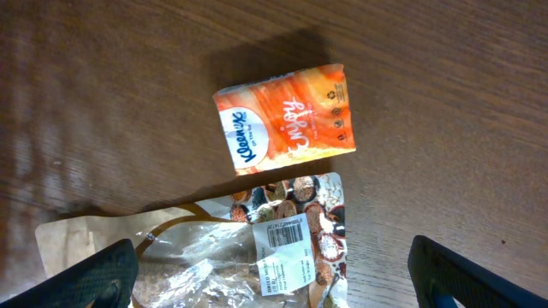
Is the small orange packet on the gripper's line, within 1 cm? No
